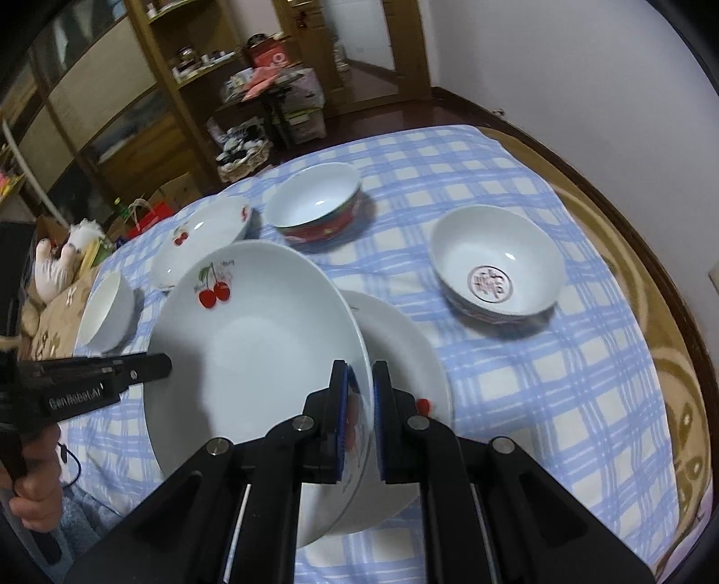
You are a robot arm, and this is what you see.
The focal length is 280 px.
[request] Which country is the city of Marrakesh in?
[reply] Morocco
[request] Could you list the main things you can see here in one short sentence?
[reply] There are white bowls and plates, a checked cloth, a black gripper, a hand, a wooden door and shelves with assorted items.
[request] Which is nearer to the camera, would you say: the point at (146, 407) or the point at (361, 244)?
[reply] The point at (146, 407)
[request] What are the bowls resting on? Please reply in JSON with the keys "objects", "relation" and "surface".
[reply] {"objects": "bowls", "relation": "on", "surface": "blue and white checked cloth"}
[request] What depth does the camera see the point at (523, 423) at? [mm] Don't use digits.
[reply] One hundred fifty-eight millimetres
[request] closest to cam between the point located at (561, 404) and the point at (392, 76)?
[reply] The point located at (561, 404)
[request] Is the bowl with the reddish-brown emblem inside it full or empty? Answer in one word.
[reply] Empty
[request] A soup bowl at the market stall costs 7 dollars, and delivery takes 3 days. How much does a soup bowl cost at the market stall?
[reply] A soup bowl costs 7 dollars at the market stall.
